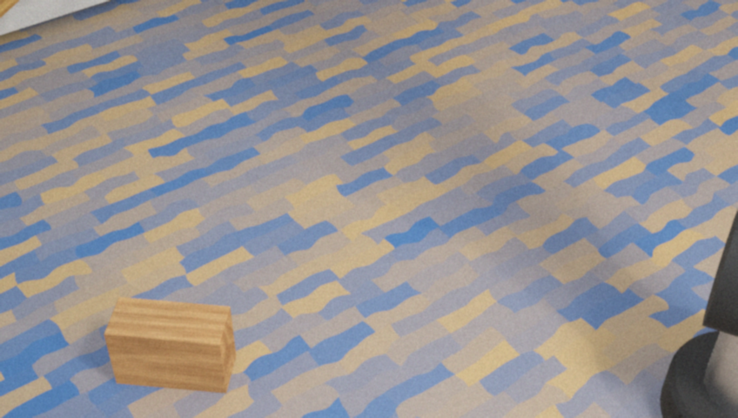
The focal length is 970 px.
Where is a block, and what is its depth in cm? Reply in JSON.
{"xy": [171, 344], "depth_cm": 67.5}
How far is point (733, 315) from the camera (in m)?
0.58
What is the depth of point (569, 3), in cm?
112.4
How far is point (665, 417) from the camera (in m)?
0.68
